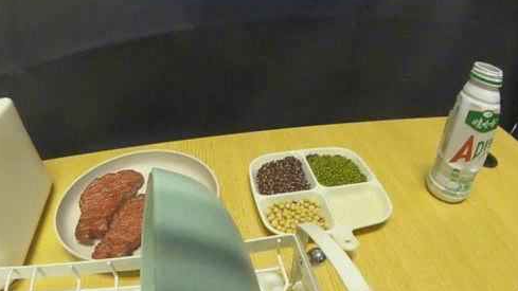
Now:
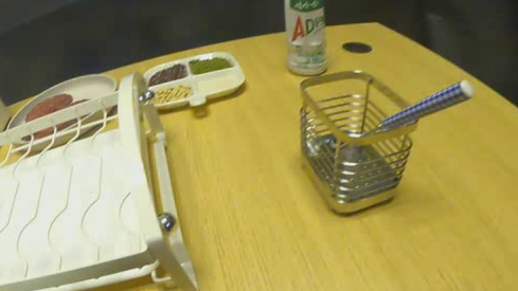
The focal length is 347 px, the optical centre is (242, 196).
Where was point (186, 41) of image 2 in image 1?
[281, 113]
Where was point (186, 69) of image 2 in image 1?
[306, 169]
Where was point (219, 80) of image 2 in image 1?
[356, 200]
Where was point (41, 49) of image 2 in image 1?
[98, 90]
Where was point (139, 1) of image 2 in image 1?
[232, 49]
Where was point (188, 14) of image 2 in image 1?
[286, 74]
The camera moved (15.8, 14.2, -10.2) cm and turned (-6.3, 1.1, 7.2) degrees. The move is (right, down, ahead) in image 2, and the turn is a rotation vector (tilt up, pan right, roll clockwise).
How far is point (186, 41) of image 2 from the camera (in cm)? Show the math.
Same point in image 1: (281, 113)
Lens distortion: too large to triangulate
Depth by eye ≈ 73.2 cm
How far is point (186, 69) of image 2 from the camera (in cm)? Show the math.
Same point in image 1: (306, 169)
Lens distortion: too large to triangulate
Depth by eye ≈ 53.9 cm
